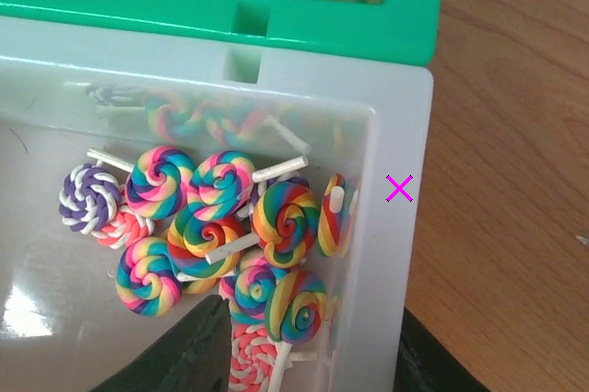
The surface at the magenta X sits 4.0 cm from the gripper's fingertips.
